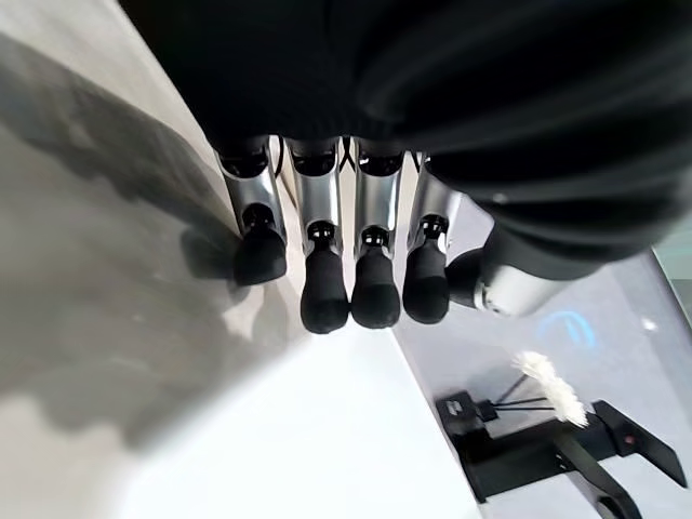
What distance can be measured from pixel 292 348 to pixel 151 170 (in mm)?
78

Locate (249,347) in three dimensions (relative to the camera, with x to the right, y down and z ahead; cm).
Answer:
(-3.3, 2.2, 10.7)

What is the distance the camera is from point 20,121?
0.195 feet

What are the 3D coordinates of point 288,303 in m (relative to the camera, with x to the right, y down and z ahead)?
(-0.028, 0.011, 0.146)

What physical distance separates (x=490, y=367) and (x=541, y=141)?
0.441 meters

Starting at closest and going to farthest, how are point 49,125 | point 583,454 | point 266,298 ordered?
point 49,125
point 266,298
point 583,454

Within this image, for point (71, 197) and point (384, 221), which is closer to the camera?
point (71, 197)

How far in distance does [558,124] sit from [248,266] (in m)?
0.087

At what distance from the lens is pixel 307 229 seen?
0.131 m

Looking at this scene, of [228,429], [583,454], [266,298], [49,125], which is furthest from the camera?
[583,454]

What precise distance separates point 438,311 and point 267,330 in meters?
0.061

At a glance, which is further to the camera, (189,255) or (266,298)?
(266,298)

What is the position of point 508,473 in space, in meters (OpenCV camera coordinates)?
(0.174, 0.216, 0.376)

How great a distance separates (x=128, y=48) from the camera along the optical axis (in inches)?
3.85

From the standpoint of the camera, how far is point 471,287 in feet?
0.347

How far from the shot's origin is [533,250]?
73 millimetres

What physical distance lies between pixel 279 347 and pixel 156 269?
5.6 cm

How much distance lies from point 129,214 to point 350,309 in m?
0.070

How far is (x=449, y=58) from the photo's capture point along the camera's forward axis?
0.146ft

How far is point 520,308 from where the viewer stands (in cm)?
10.3

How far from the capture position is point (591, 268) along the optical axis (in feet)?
0.260

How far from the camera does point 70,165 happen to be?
0.067 meters
